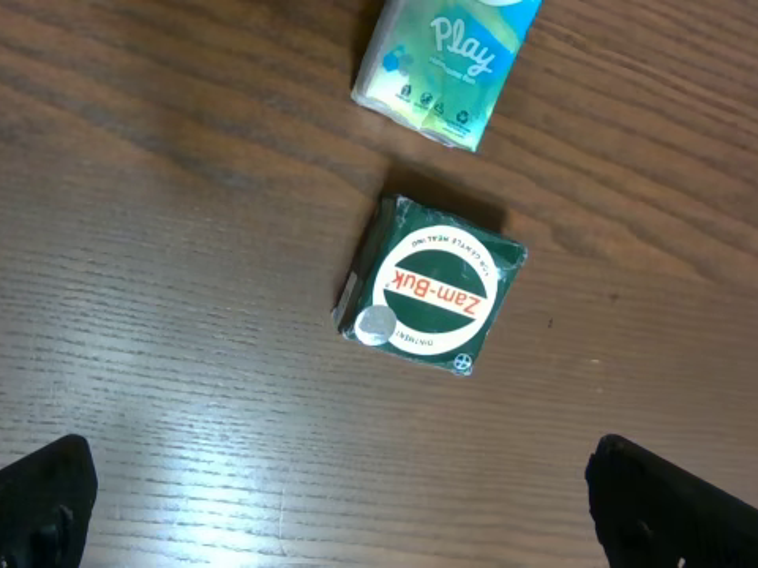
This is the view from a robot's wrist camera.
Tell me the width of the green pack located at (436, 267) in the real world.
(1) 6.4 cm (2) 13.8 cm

1

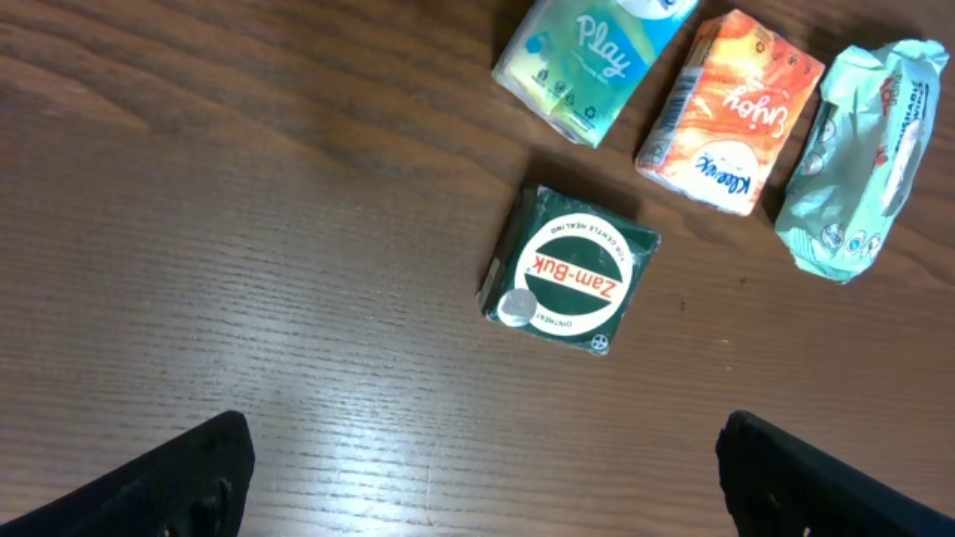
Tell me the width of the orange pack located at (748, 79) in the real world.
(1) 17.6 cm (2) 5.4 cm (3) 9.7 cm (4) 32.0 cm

2

